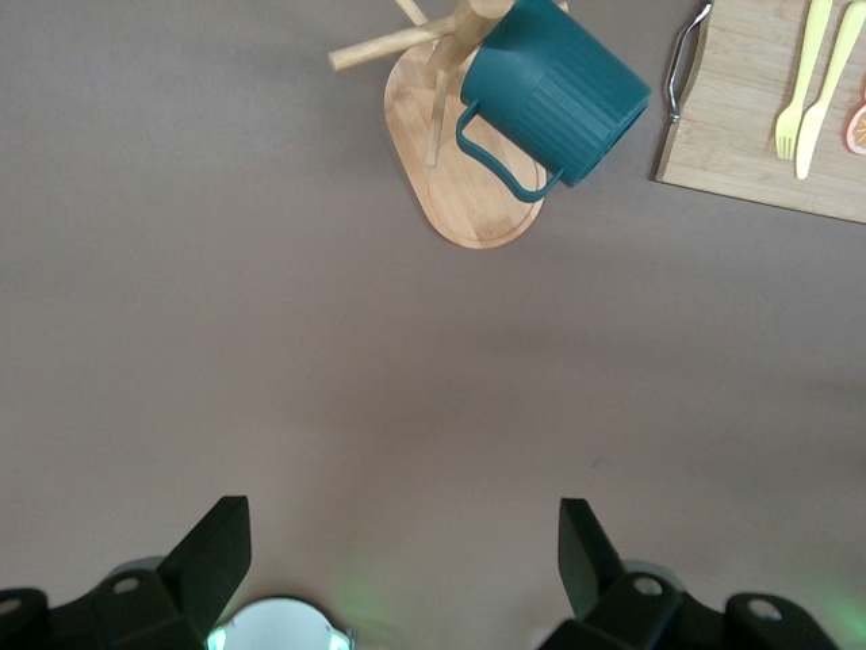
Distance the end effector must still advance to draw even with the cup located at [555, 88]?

approximately 6.1 inches

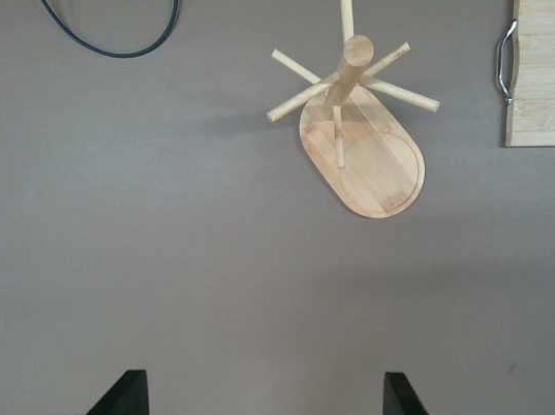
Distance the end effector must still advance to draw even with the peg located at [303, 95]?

approximately 8.4 inches

